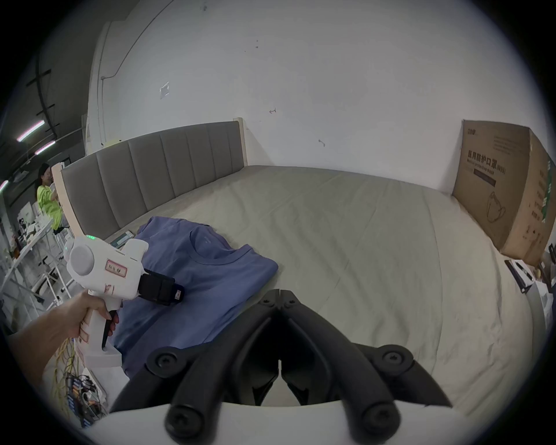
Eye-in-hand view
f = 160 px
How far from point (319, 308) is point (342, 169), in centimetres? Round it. 93 cm
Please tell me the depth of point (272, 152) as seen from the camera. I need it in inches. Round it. 44 in
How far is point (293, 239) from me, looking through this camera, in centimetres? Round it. 39 cm
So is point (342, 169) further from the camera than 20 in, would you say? yes
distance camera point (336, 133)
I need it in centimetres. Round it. 86 cm
